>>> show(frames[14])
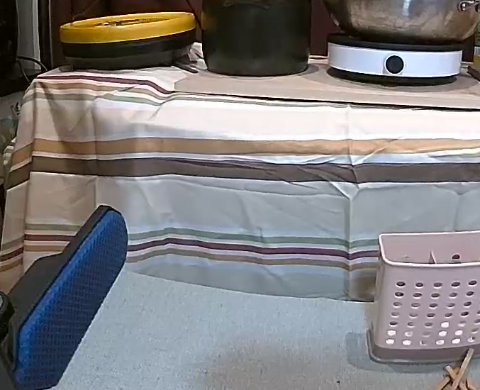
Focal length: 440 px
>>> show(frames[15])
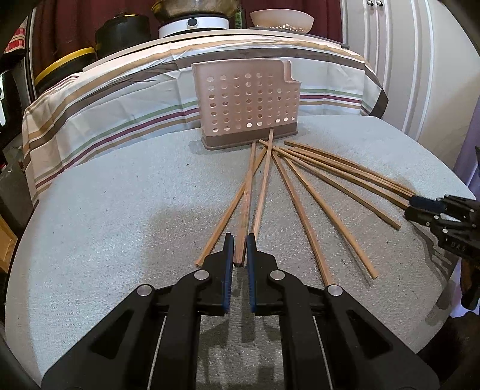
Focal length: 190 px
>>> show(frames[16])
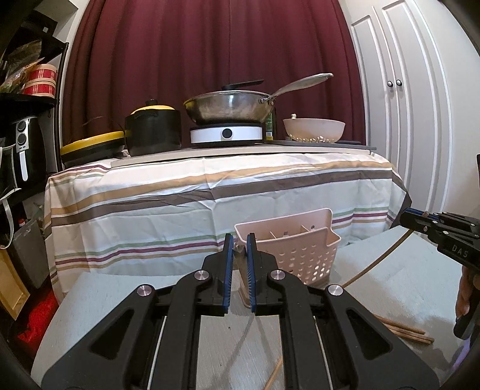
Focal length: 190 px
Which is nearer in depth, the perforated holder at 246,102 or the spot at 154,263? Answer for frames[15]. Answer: The spot at 154,263.
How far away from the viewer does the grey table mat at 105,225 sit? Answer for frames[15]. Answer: Approx. 18.2cm.
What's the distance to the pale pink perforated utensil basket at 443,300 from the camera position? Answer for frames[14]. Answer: Approx. 41.3cm.
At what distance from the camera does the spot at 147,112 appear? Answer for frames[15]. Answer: Approx. 40.5cm.
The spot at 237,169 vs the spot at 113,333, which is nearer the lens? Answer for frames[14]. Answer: The spot at 113,333.
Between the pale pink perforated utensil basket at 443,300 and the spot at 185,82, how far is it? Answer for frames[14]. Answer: Approx. 54.3cm.
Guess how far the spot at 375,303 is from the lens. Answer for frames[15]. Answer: Approx. 10.5cm.
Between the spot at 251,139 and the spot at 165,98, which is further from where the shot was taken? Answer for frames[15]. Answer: The spot at 165,98.
